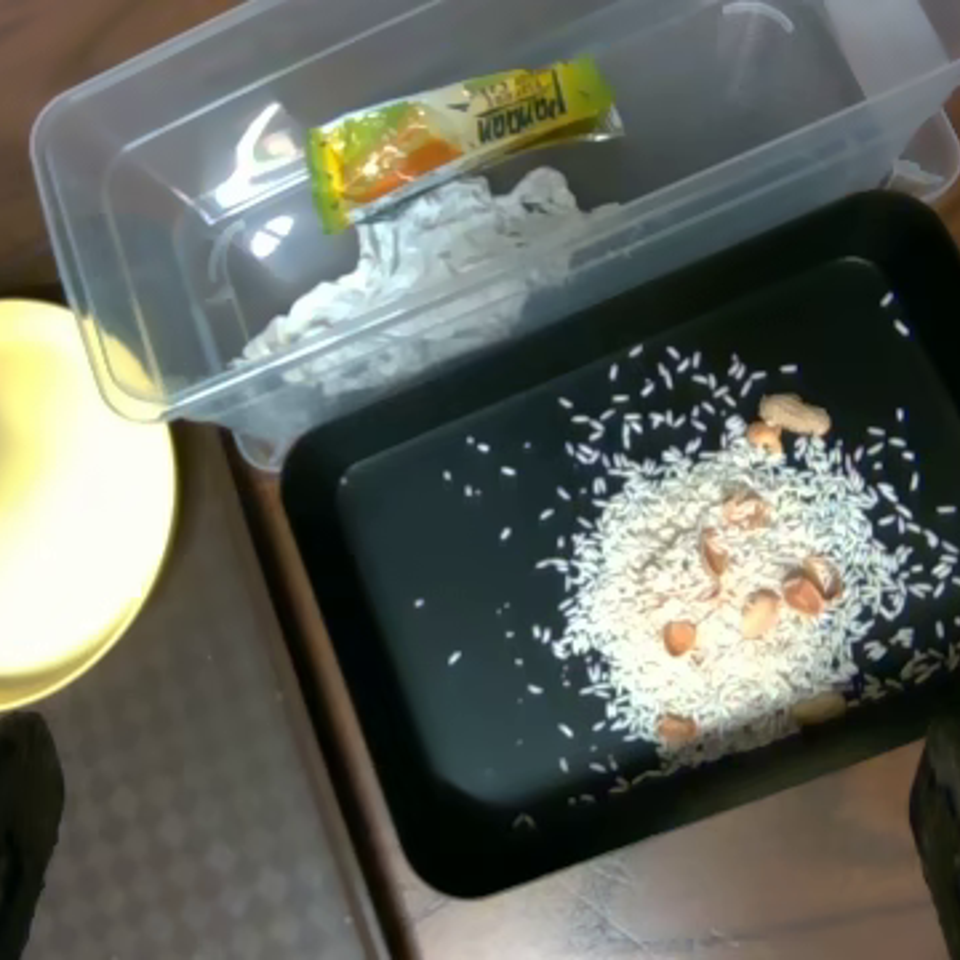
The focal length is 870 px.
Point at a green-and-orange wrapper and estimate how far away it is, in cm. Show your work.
Location: (446, 140)
Endpoints: (313, 183), (602, 79)
Size in the image = sqrt((602 - 313)^2 + (183 - 79)^2) = 307 px
Physical size ≈ 13.2 cm
Distance = focal length * physical size / size in the image = 870 * 13.2 / 307 = 37.4 cm
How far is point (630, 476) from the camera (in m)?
0.358
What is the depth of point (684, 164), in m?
0.381
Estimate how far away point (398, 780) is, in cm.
33.1
